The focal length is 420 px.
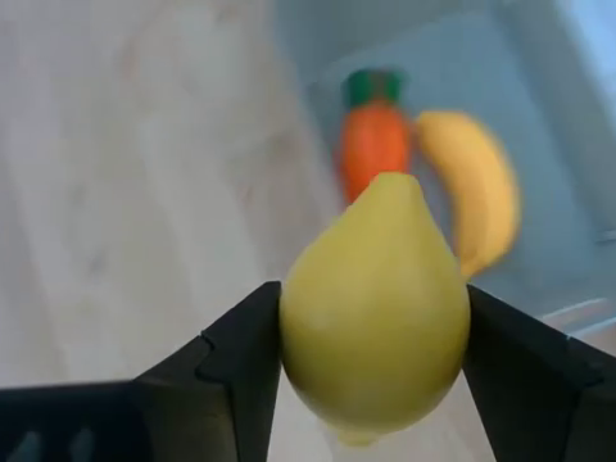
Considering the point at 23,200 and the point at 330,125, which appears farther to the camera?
the point at 23,200

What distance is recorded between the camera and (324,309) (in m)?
0.081

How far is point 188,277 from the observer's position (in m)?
0.266

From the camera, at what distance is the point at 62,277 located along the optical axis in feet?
0.923

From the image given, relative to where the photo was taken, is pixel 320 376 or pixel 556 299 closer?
pixel 320 376

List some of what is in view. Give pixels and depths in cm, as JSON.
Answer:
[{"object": "carrot", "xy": [374, 145], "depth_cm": 21.5}, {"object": "yellow lemon", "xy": [374, 315], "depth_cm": 7.8}]

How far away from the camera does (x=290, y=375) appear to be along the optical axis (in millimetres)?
89

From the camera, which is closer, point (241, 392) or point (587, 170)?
point (241, 392)

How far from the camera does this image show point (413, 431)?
0.230 metres

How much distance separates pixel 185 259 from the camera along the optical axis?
26.7 cm

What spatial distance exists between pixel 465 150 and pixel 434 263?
14.7 cm

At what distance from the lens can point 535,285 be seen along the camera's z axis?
0.732ft

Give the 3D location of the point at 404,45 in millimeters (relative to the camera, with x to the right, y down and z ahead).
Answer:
(60, -115, 253)

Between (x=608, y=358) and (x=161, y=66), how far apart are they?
297 millimetres

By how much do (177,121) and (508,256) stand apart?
22.3cm

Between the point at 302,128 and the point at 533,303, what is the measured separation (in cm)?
17.1

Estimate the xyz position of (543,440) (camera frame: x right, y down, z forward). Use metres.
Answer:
(0.040, 0.036, 0.067)

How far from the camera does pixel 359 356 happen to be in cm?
7.8
